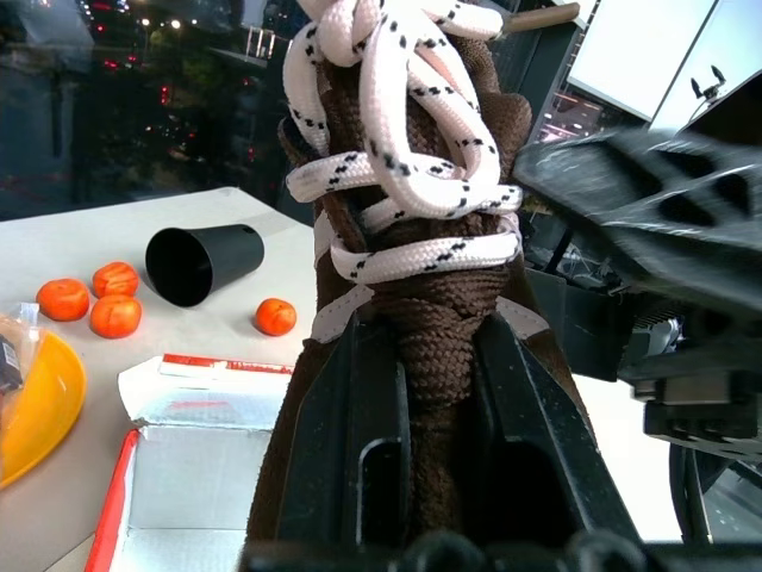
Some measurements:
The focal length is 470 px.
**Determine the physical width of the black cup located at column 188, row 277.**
approx. 7.4 cm

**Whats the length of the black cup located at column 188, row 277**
approx. 12.2 cm

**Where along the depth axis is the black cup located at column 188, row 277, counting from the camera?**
approx. 51.9 cm

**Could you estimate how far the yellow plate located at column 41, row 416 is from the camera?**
approx. 31.6 cm

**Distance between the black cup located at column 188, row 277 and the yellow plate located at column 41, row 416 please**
approx. 22.7 cm

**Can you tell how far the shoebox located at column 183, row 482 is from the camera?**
approx. 26.0 cm

